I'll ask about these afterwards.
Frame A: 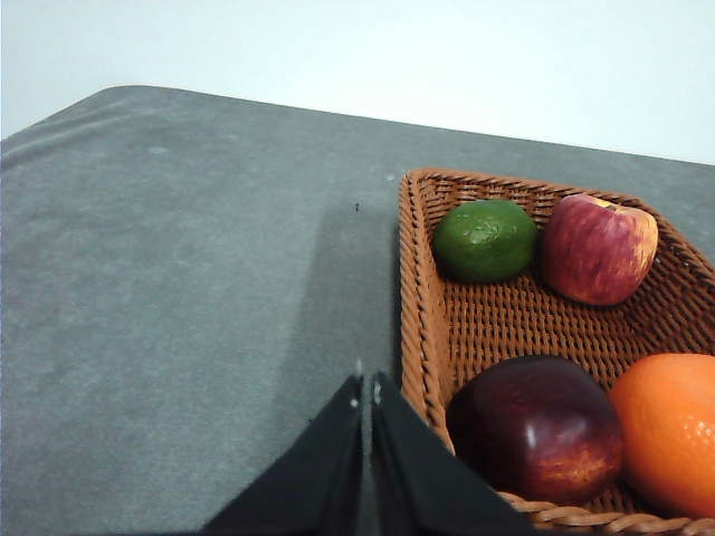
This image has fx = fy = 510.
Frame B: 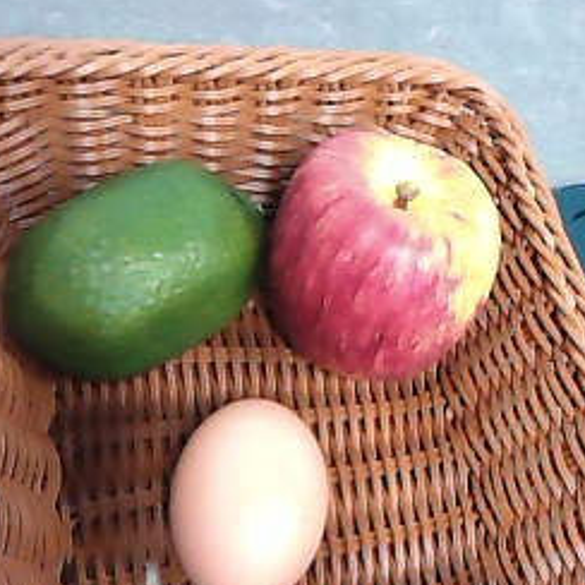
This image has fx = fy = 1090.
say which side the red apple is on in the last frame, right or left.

right

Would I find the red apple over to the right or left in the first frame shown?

right

